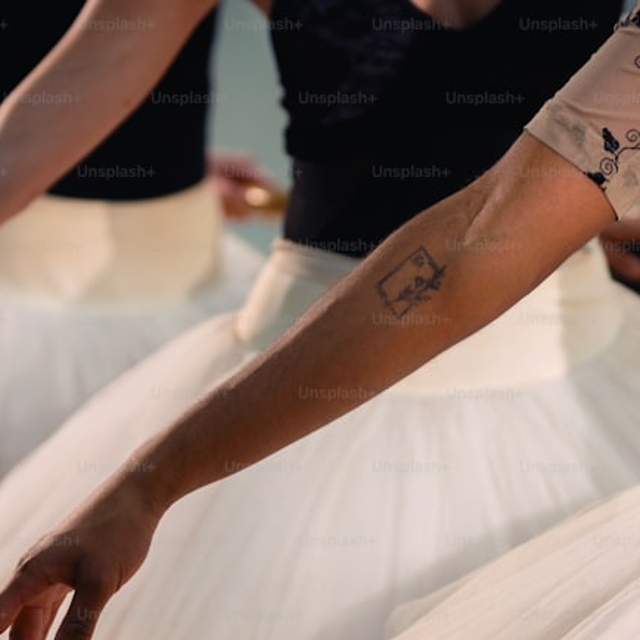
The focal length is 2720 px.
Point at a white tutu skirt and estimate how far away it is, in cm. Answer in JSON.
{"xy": [328, 527], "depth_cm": 247.3}
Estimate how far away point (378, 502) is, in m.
2.472
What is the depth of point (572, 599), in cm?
219.3
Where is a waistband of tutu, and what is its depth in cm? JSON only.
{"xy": [478, 357], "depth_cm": 253.3}
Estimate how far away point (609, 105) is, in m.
2.115
